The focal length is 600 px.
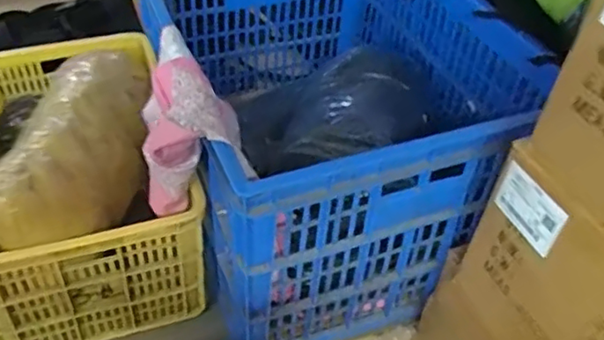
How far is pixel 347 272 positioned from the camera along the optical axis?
108.7 cm

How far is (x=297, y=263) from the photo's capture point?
1009mm

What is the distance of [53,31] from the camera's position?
1749mm

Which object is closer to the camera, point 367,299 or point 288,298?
point 288,298

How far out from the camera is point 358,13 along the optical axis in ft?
5.626

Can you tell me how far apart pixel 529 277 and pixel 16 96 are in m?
1.136

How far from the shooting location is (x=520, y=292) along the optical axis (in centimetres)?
85.9

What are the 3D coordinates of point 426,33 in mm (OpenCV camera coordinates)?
(284, -313, 1402)

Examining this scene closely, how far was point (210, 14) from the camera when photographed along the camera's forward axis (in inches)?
60.44

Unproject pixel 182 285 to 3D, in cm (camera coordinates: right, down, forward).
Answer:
(-22.9, 22.1, 115.6)

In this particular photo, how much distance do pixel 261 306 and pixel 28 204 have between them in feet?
1.395

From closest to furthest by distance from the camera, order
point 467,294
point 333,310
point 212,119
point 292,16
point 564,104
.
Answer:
point 564,104 → point 212,119 → point 467,294 → point 333,310 → point 292,16

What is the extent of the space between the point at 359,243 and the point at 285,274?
0.439ft

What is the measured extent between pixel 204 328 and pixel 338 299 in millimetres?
274

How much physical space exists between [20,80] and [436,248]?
38.88 inches

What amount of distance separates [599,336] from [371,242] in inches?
14.89

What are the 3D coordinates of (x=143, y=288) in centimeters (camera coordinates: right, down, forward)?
(-29.6, 22.0, 111.8)

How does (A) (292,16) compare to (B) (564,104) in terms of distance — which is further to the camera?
(A) (292,16)

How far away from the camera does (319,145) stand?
114.7 cm

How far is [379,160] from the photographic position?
898 millimetres

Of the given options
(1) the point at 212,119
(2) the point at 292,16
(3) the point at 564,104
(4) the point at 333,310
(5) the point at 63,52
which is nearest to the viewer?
(3) the point at 564,104

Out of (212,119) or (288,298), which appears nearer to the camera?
(212,119)

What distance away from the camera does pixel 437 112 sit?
4.536 feet
